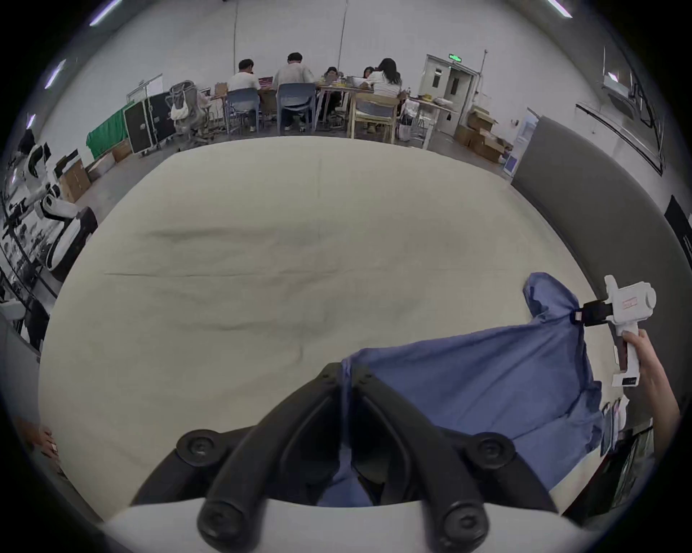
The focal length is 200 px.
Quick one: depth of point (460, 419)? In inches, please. 6.6 inches
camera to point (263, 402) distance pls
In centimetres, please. 20.1 centimetres
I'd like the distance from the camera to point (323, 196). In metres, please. 0.469 metres
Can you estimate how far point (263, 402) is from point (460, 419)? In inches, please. 8.9 inches
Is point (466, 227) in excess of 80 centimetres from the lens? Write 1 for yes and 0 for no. 0
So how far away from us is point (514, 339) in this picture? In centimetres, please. 23.9 centimetres
